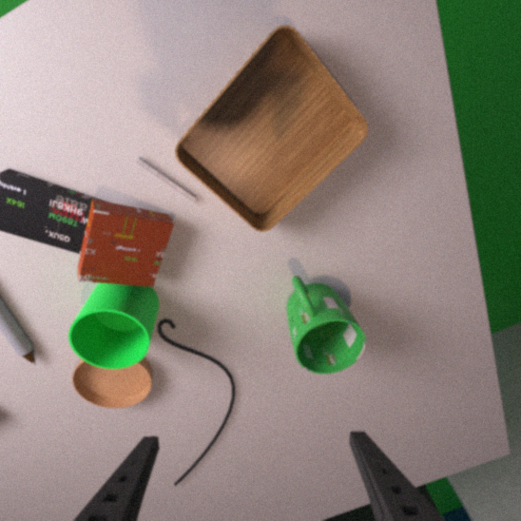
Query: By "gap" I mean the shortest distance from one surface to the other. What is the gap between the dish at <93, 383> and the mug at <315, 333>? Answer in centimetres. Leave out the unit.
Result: 18.5
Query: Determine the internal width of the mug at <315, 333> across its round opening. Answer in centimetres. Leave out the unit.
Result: 7.0
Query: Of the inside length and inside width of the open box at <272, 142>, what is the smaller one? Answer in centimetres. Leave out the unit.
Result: 11.0
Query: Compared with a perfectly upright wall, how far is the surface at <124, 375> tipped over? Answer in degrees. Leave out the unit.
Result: 90
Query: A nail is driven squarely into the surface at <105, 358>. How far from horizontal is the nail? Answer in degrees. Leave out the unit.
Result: 0
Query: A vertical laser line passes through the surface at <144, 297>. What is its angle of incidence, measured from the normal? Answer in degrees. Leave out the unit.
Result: 89
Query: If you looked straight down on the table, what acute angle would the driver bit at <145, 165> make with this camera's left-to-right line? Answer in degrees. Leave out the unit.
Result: 39
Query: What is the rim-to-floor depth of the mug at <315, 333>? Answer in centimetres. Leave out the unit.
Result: 6.9
